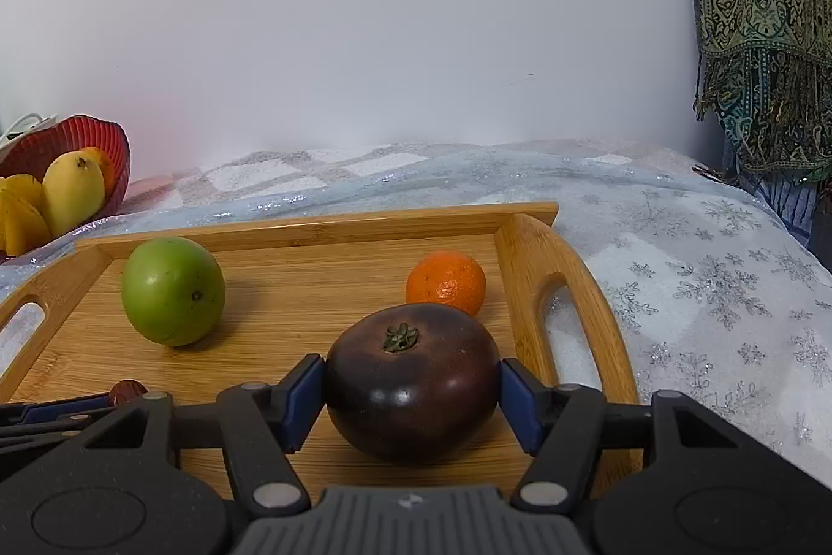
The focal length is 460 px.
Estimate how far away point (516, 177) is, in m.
0.399
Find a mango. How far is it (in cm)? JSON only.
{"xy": [72, 179], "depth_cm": 34.3}
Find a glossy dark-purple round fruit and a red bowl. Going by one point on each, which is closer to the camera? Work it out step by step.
Glossy dark-purple round fruit: pixel (412, 378), depth ~ 12.3 cm
Red bowl: pixel (38, 149), depth ~ 42.8 cm
Comparison: 12.3 < 42.8
Closer to the camera: glossy dark-purple round fruit
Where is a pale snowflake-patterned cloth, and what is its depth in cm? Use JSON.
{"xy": [729, 315], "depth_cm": 22.2}
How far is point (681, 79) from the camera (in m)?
0.515
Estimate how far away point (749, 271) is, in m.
0.258
